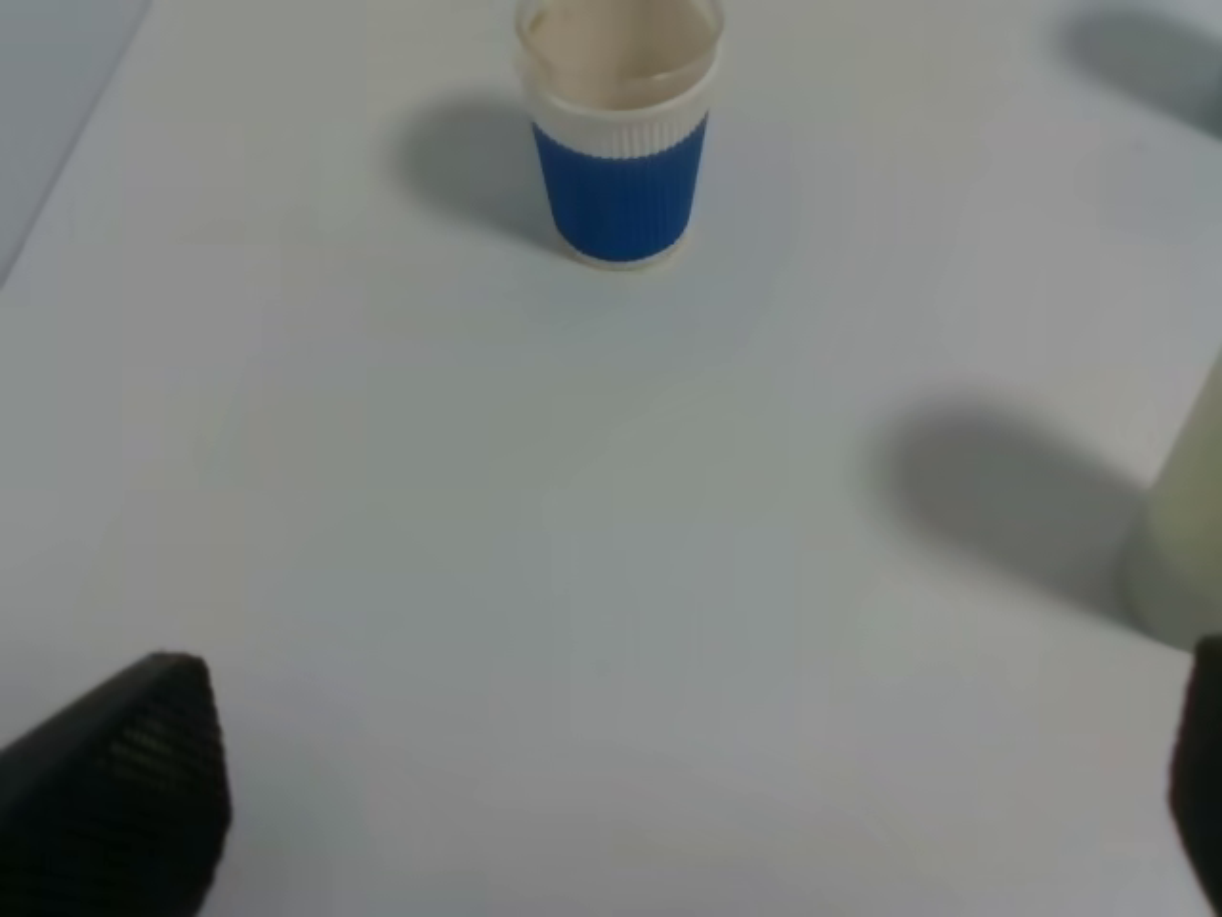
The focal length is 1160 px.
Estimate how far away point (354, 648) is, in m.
0.349
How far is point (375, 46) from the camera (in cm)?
54.2
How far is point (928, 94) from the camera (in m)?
0.523
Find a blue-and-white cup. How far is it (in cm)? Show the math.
Location: (625, 62)
Edges: (535, 134), (703, 134)
Size in pixels = 703 - 535 = 168 px
Physical size ≈ 5.9 cm
Distance from the camera = focal length × physical size / size in pixels = 1160 × 5.9 / 168 = 40.7 cm
